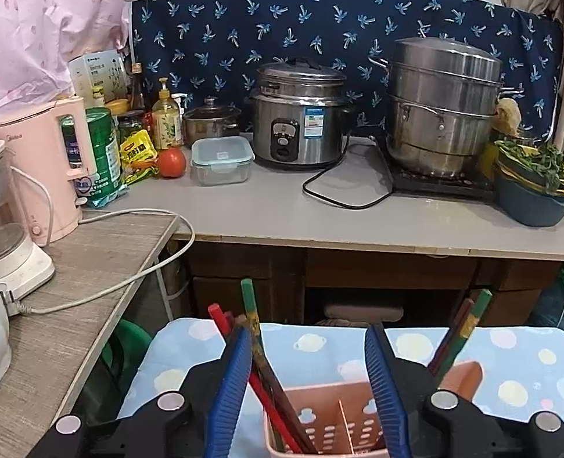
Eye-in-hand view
<question>How much distance separates the camera from the spot at (304, 285), in cm? Roughly is fine.</question>
<answer>86cm or so.</answer>
<question>Can you estimate how far the spot at (461, 325) is from the spot at (304, 285), in cm? Roughly is fine.</question>
<answer>My estimate is 63cm.</answer>
<question>What's the z-distance of the spot at (342, 262) from the camera, in cm? Roughly is fine.</question>
<answer>About 78cm from the camera.</answer>
<question>In this photo, does the spot at (461, 325) lie less than 33cm from the point the shot was taken from? Write 1 for yes and 0 for no.</question>
<answer>1</answer>
<question>Guess how far the spot at (439, 174) is from the lens. Report lengths in cm. Roughly is fine.</question>
<answer>The spot at (439, 174) sits about 80cm away.</answer>
<question>How far into the scene is the spot at (24, 173), counting from the camera, in cm? Roughly is fine.</question>
<answer>47cm or so.</answer>
<question>is the spot at (38, 138) behind the spot at (223, 98) depth-wise
Write 1 for yes and 0 for no.</question>
<answer>0</answer>
<question>Distance from the spot at (24, 173) to the spot at (342, 262), in cm? Roughly is fine.</question>
<answer>I get 66cm.</answer>
